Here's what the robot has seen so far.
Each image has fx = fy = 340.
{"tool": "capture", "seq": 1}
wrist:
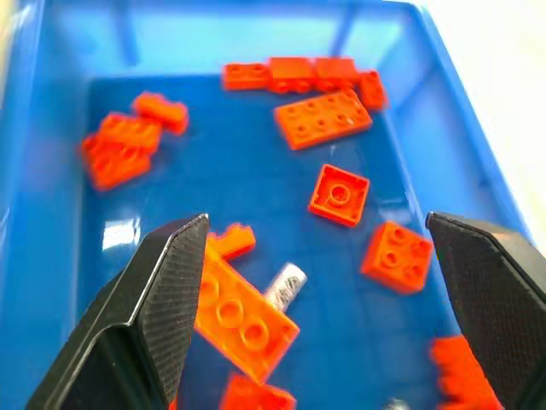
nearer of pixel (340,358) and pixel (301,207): Pixel (340,358).
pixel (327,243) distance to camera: 18.9 centimetres.
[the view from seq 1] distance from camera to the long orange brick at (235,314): 14.8 centimetres.
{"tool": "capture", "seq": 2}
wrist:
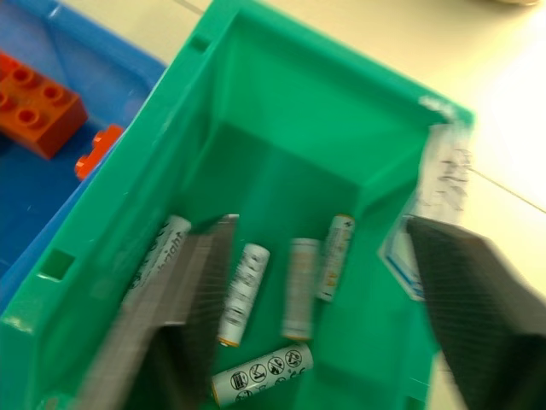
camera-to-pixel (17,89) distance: 15.8 centimetres.
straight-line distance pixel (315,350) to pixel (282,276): 4.2 centimetres.
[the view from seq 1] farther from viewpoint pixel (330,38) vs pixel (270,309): Pixel (330,38).
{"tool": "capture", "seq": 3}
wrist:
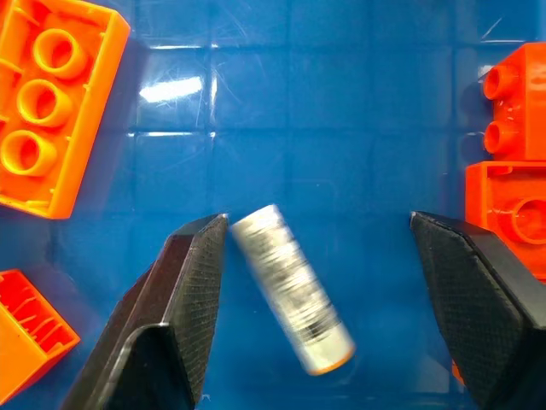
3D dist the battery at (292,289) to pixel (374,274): 2.9 centimetres.
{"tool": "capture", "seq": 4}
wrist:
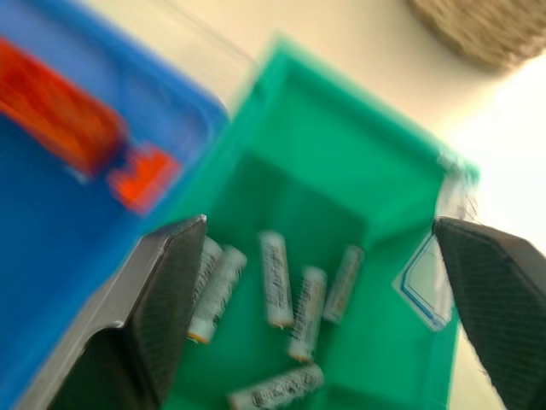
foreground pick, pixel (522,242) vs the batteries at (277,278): Pixel (522,242).
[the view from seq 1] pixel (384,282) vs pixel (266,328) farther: Pixel (384,282).
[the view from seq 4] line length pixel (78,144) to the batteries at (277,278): 12.6 centimetres.
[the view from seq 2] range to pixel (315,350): 17.5 centimetres.
